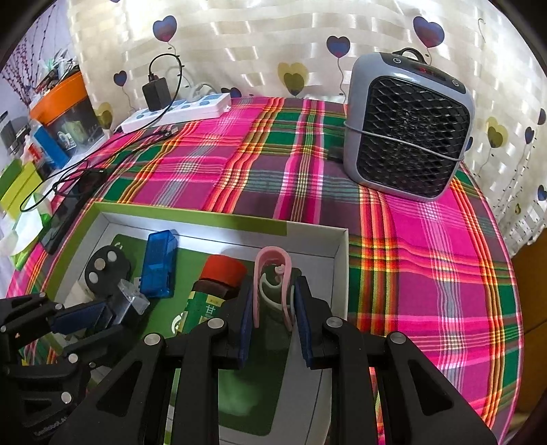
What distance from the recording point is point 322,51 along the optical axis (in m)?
0.268

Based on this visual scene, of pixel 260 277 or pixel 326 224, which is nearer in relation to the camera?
pixel 260 277

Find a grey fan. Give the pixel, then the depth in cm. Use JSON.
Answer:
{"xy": [408, 128], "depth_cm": 12.6}

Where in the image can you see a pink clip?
[257,291]

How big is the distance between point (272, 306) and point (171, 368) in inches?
2.92

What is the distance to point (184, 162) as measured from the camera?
0.236m

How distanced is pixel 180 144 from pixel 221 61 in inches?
8.65

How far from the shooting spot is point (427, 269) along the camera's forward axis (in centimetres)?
13.7

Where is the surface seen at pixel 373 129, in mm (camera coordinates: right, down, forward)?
(82, -80, 141)

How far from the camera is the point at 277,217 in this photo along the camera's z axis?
17.8cm

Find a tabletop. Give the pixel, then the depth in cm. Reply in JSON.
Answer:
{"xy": [427, 257], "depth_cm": 14.3}

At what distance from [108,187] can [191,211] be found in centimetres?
20.0

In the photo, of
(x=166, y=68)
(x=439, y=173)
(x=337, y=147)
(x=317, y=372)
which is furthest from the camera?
(x=166, y=68)

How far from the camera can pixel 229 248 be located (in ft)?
0.515

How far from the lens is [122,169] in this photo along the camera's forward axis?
0.837 feet

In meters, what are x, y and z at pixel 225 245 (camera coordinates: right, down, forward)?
(-0.035, 0.012, 0.157)

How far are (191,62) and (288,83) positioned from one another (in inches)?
8.41

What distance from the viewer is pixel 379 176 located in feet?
0.552

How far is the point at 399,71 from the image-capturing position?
0.097 m

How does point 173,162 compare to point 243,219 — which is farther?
point 173,162

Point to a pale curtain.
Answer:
(256, 37)
